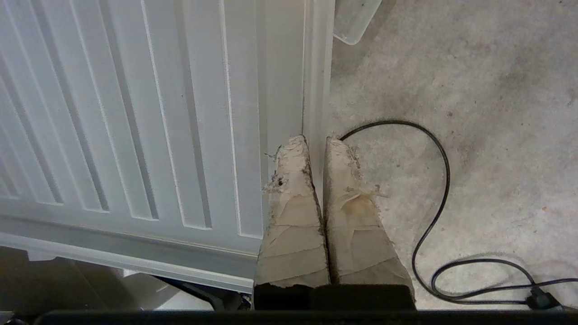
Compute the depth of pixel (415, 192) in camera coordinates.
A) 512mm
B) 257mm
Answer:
A
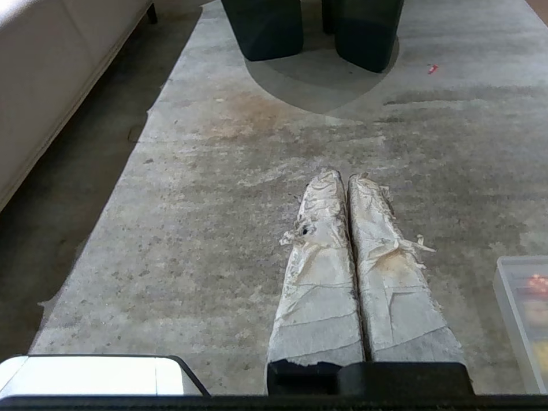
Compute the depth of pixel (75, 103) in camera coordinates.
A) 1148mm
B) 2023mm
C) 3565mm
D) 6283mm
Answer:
A
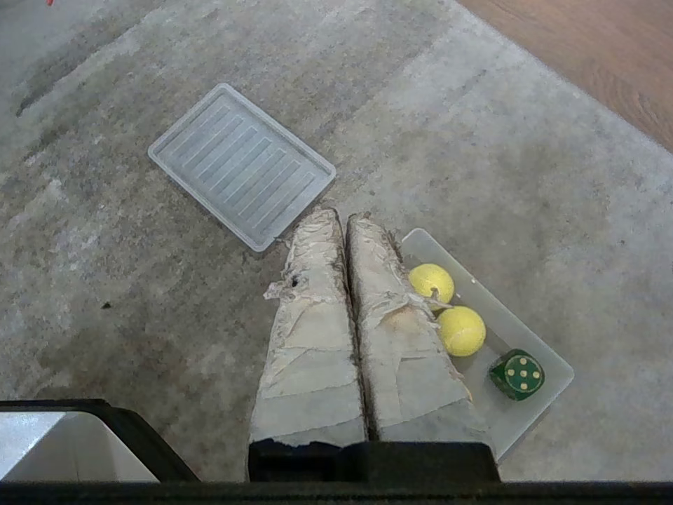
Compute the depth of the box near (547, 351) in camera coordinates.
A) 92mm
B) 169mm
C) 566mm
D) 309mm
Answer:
C
